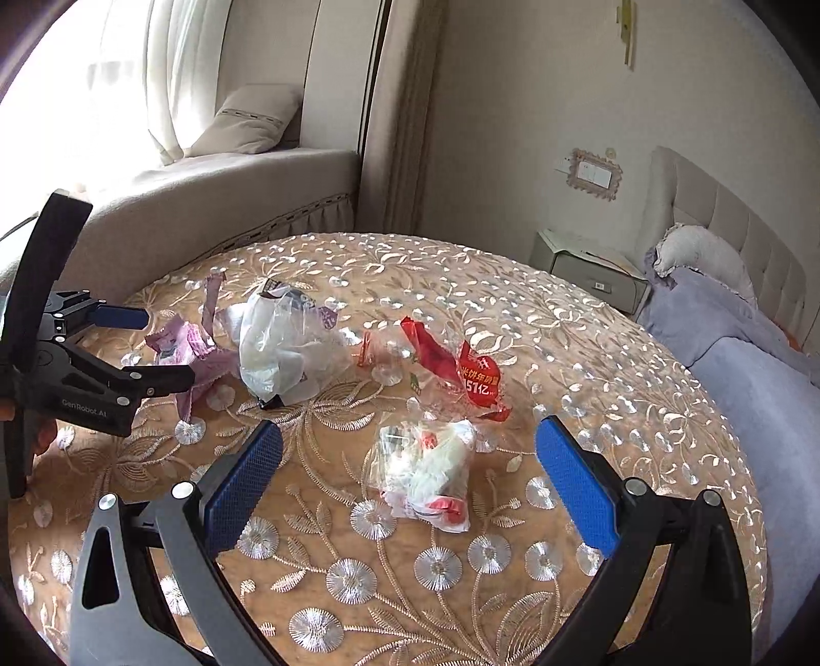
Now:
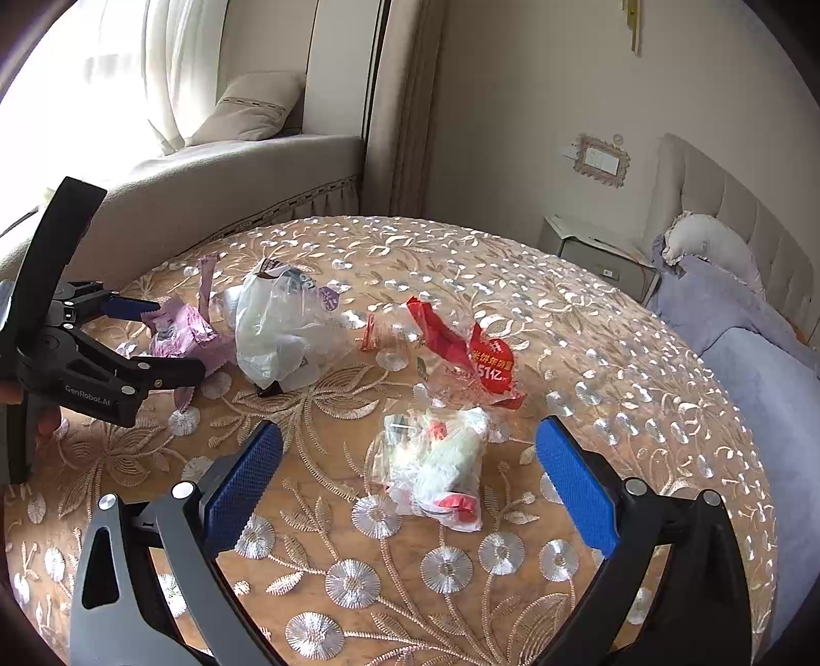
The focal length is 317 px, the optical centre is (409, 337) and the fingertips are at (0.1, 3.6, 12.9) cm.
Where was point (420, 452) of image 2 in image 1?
[413, 460]
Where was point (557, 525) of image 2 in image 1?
[541, 529]
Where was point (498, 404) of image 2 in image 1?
[485, 417]
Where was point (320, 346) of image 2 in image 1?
[319, 362]
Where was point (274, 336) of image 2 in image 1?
[276, 352]
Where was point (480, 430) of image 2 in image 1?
[467, 440]
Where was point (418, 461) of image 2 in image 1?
[411, 468]
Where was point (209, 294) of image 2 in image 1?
[213, 310]
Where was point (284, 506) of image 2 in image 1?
[287, 510]
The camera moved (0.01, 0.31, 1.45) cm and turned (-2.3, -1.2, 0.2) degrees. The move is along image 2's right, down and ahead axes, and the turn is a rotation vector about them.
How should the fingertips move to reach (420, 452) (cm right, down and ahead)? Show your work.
In image 1: (413, 460)
Lens distortion: small
Without the rotation = (413, 460) rotated by (2.3, 1.2, -0.2) degrees = (420, 446)
Disparity in y = 446 - 452 = -6 px, too small to triangulate
Depth by eye ≈ 12.7 cm
Right of the camera ≈ 0.5 cm
Down from the camera ≈ 4.9 cm
From the fingertips = (right, down, depth) - fingertips = (0.5, 4.9, 12.7) - (0.1, 3.6, 12.9) = (0.4, 1.3, -0.2) cm
Would closing now pinch that exact spot? maybe
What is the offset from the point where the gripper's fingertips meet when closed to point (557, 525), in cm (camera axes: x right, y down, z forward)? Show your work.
In image 1: (541, 529)
Lens distortion: significant, but it mostly cancels in the depth
Without the rotation = (541, 529) rotated by (2.3, 1.2, -0.2) degrees = (546, 513)
Disparity in y = 513 - 525 = -12 px
Pixels from centre = 513 - 337 = 176 px
Depth = (focal length * move down - pixels from centre * move ahead) / disparity = (317 * 0.31 - 176 * 1.45) / (-12) = (98.27 - 255.2) / (-12) = -156.93 / (-12) = 13.1 cm
Right of the camera ≈ 7.8 cm
Down from the camera ≈ 10.0 cm
From the fingertips = (right, down, depth) - fingertips = (7.8, 10.0, 13.1) - (0.1, 3.6, 12.9) = (7.7, 6.4, 0.2) cm
Would closing now pinch that exact spot? no
